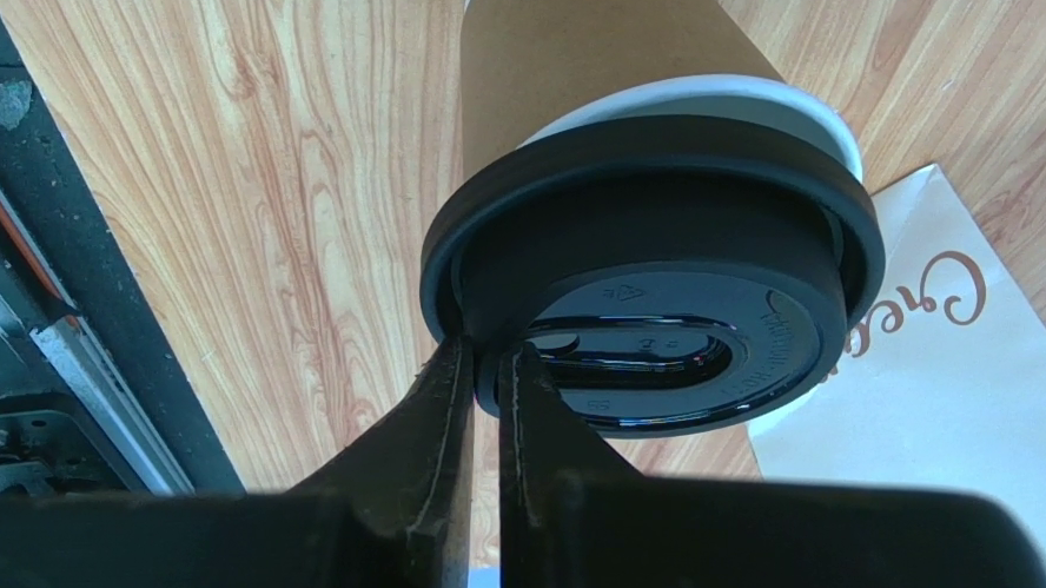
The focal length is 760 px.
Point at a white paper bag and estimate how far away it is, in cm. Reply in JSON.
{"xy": [955, 408], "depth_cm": 25.8}
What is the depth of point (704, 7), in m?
0.163
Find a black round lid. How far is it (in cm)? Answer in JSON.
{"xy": [657, 245], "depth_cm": 12.1}
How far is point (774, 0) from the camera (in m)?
0.229
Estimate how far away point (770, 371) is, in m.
0.148
